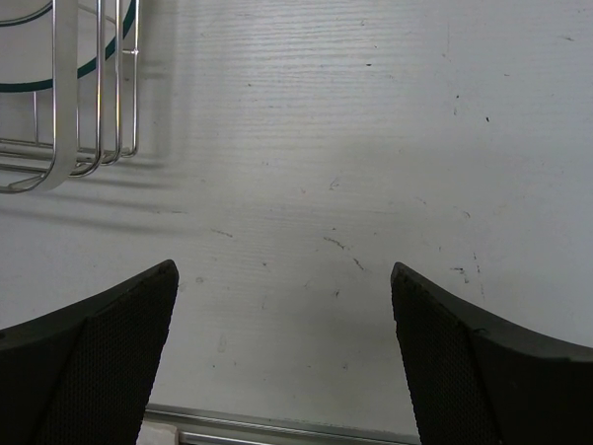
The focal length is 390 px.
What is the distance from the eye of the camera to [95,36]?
0.26 meters

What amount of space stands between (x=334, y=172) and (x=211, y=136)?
0.287 feet

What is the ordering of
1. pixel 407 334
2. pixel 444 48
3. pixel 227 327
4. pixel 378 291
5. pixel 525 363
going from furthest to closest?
pixel 227 327, pixel 378 291, pixel 444 48, pixel 407 334, pixel 525 363

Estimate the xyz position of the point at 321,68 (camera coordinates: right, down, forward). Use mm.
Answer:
(16, -99, 248)

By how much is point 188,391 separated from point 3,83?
26.6 centimetres

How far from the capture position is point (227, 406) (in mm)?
299

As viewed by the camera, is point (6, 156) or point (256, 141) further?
point (6, 156)

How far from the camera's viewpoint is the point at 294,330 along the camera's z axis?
28.1 centimetres

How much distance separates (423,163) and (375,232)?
0.06m

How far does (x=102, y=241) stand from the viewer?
29.0 cm

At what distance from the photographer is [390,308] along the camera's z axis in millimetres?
269

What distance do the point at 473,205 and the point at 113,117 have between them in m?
0.25

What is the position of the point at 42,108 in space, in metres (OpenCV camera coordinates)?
(-0.182, -0.082, 0.277)

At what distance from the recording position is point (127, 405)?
107mm

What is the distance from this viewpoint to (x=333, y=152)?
0.839ft

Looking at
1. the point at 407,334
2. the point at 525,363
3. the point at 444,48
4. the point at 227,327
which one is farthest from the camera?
the point at 227,327

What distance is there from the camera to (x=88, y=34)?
10.32 inches

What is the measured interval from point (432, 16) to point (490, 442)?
23.7cm

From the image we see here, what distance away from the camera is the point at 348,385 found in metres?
0.28

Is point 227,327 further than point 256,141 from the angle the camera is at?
Yes

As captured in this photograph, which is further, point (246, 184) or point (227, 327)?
point (227, 327)

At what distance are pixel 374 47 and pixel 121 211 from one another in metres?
0.21

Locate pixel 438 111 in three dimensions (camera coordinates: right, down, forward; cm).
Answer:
(9.0, -7.0, 24.2)
